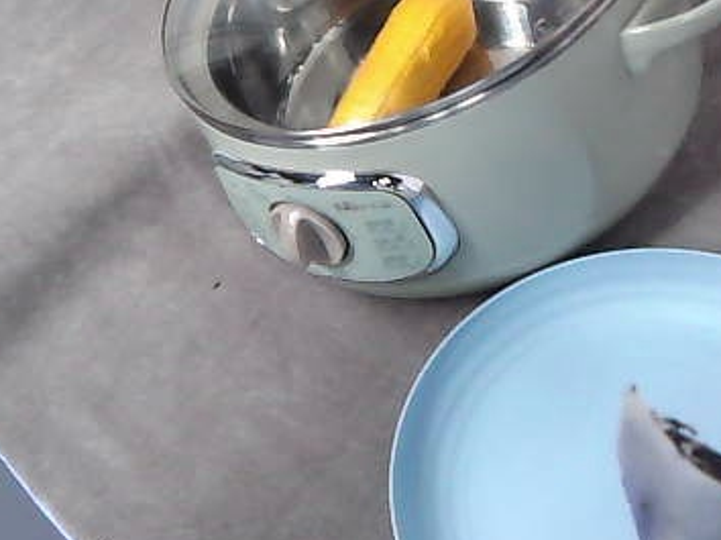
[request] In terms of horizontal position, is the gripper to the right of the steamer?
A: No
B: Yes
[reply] A
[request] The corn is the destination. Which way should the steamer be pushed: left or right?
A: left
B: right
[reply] A
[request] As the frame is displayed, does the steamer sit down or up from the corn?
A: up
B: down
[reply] B
